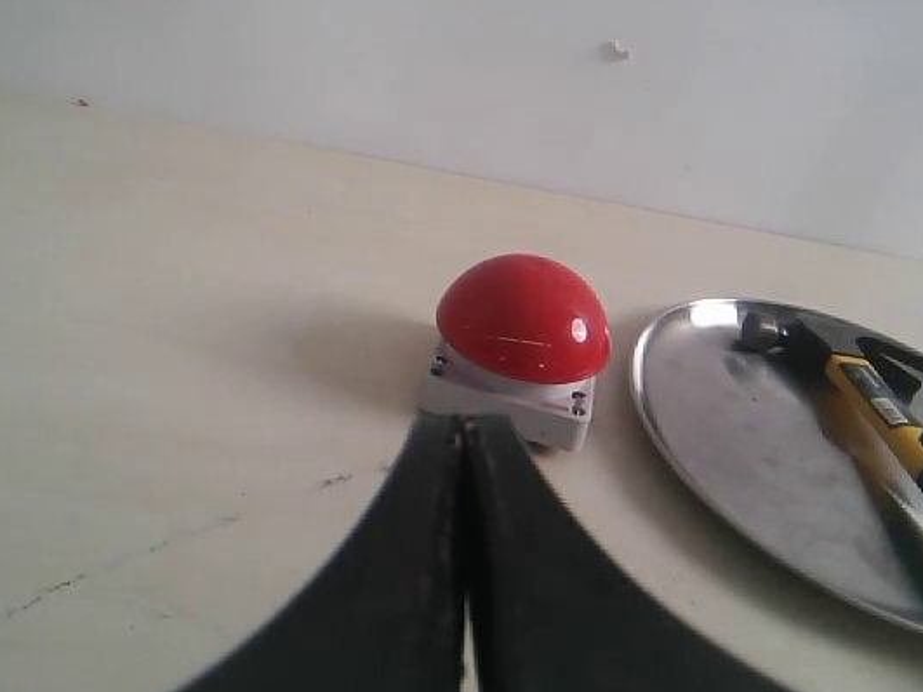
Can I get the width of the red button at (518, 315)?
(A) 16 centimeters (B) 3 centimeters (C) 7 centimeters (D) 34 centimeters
(C) 7 centimeters
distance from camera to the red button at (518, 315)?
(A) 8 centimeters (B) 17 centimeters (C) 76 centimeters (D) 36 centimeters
(D) 36 centimeters
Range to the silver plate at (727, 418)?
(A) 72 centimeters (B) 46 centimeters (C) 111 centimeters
(B) 46 centimeters
